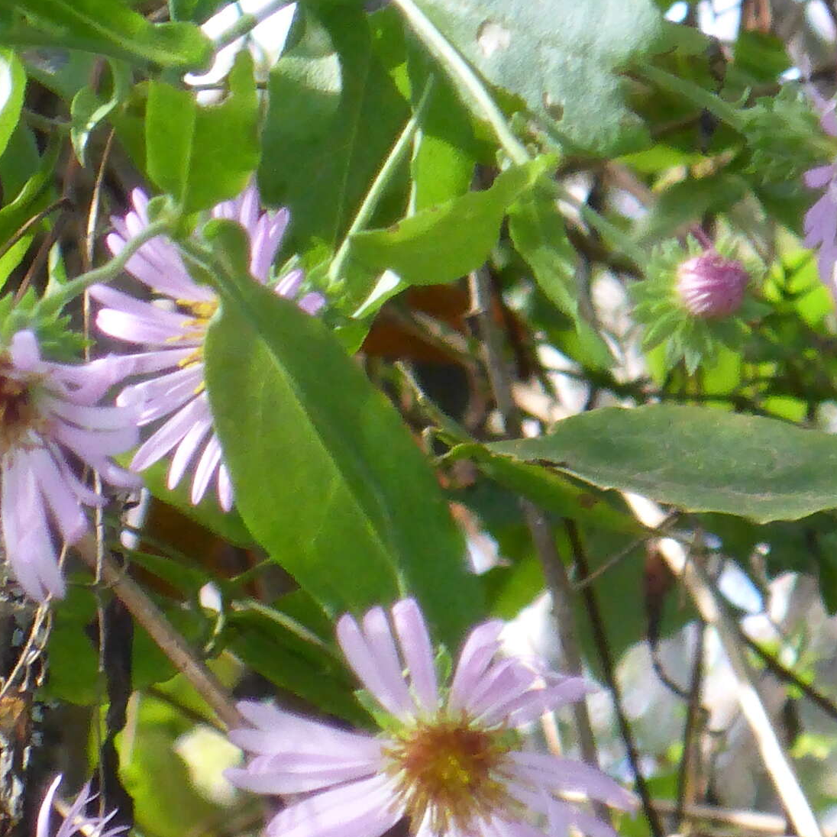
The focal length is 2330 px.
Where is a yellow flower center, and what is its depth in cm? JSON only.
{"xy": [450, 770], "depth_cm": 25.0}
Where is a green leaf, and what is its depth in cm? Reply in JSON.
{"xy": [724, 462], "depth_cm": 24.7}
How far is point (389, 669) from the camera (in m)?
0.239
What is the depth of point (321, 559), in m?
0.240
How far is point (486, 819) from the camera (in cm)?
25.6
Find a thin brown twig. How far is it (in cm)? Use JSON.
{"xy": [163, 634], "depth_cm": 30.3}
